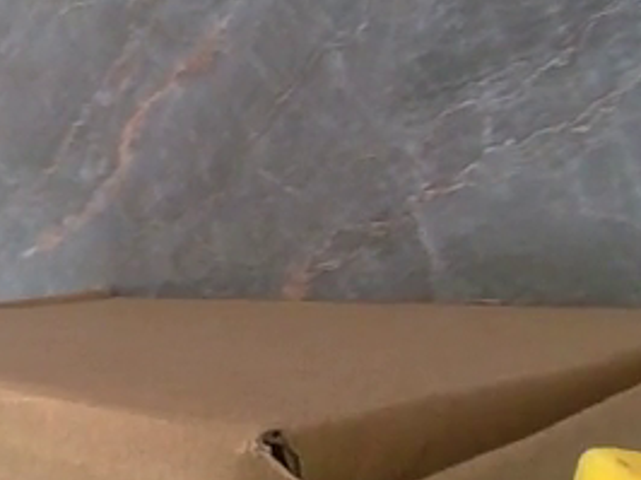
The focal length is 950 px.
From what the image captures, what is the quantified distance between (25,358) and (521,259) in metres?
0.144

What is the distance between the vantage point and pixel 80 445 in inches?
5.18

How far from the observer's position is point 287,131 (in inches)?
13.11

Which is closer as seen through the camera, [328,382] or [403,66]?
[328,382]

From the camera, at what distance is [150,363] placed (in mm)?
178

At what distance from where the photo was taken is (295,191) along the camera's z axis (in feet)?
1.092

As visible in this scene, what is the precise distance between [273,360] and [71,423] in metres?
0.048

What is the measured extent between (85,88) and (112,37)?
30 millimetres

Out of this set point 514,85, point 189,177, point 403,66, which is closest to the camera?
point 514,85

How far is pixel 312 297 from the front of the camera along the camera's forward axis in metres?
0.331

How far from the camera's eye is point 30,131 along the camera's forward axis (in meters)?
0.455

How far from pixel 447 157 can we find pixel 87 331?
118mm

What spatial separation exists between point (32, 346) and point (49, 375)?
5.0 cm

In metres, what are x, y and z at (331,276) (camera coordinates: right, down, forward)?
(0.003, 0.012, 0.324)

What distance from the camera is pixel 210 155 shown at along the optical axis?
36.3 cm

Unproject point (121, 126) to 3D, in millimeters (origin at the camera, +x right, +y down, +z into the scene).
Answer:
(-86, -49, 401)

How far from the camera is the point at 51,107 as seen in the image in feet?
1.444

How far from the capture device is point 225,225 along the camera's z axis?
0.360 metres

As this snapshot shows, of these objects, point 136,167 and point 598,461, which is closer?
point 598,461

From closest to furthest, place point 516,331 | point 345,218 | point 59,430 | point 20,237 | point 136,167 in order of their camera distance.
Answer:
point 59,430, point 516,331, point 345,218, point 136,167, point 20,237

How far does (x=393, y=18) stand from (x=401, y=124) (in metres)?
0.034

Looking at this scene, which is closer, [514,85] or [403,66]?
[514,85]

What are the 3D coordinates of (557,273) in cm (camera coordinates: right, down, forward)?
(6.5, 0.9, 26.6)
